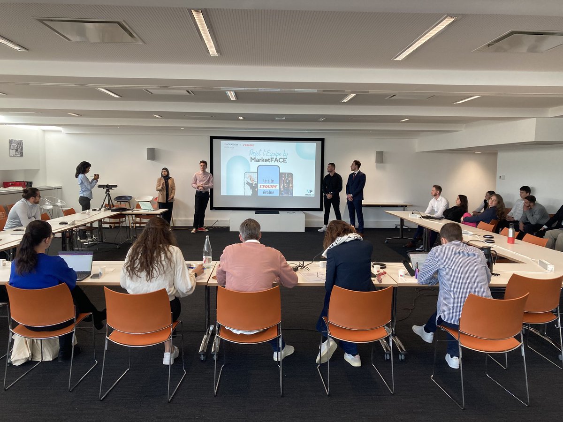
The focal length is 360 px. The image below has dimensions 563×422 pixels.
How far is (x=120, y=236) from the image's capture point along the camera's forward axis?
8625mm

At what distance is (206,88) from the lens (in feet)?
15.4

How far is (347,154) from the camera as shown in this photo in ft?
33.4

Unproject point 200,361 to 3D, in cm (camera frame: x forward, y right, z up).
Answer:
(307, -70, -130)

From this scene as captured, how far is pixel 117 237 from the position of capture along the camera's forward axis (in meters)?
8.43

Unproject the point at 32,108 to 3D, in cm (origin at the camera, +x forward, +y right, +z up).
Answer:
(625, -434, 179)

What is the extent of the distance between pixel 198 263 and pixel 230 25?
87.0 inches

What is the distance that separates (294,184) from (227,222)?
7.30 feet

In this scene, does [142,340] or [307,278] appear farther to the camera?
[307,278]

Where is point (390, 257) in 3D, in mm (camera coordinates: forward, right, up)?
(6738, 2053, -879)

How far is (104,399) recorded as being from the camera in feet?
8.36

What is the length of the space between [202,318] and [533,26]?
4160 millimetres

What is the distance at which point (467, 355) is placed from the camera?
10.6 feet

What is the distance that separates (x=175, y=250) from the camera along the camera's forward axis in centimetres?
279

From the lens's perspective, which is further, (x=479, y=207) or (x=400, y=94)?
(x=479, y=207)

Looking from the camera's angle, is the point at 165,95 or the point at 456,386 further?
the point at 165,95

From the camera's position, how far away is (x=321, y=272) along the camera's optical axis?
339 cm

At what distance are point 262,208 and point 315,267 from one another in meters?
6.63

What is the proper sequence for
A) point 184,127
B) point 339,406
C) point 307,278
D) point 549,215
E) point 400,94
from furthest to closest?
point 184,127 > point 549,215 > point 400,94 > point 307,278 > point 339,406

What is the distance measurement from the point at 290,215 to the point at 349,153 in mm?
2556

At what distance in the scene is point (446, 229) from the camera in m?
3.00

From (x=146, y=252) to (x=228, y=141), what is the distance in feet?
24.7

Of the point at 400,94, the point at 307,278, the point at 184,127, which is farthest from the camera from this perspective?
the point at 184,127
